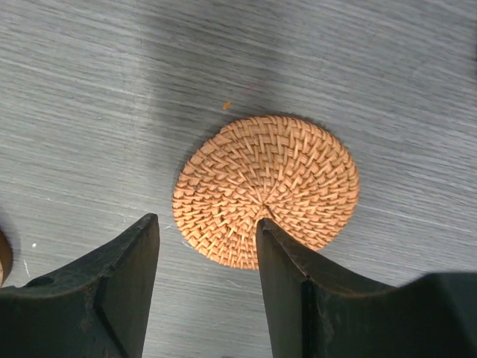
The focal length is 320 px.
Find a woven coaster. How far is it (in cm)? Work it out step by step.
Location: (273, 171)
Opposite edges: (175, 217), (352, 161)
Size in pixels = √((352 - 175)² + (217 - 161)²) = 186 px
Actual size ≈ 9.5 cm
Depth = focal length × actual size / size in pixels = 320 × 9.5 / 186 = 16.3 cm
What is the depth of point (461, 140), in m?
0.16
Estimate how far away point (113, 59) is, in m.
0.14
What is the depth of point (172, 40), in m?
0.13
